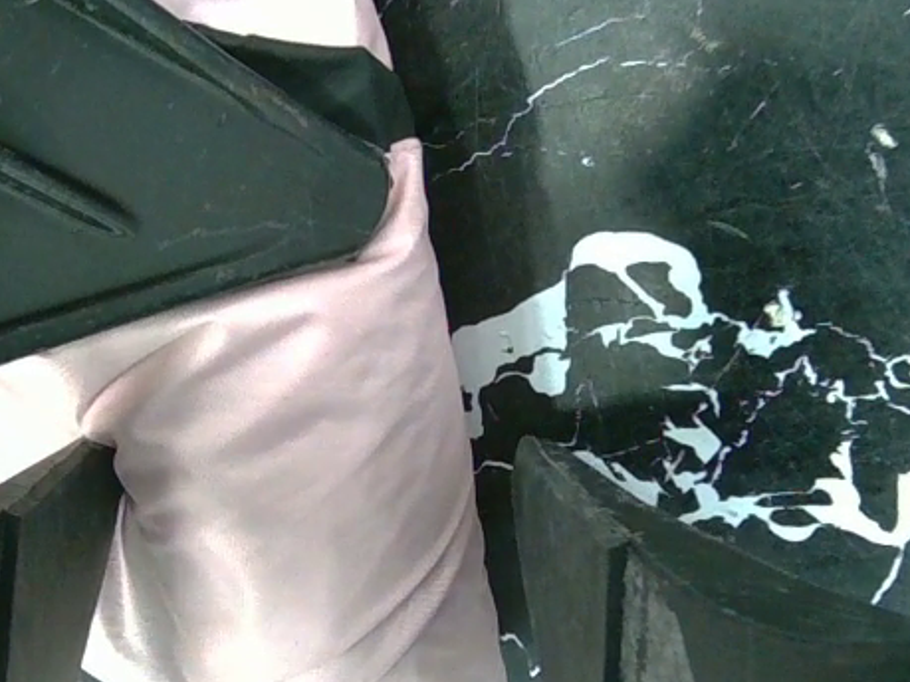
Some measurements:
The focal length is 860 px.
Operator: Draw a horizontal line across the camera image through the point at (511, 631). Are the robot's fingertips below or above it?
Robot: above
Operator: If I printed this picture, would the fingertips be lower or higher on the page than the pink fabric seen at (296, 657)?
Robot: higher
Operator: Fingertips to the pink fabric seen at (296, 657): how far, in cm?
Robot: approx. 3.4cm
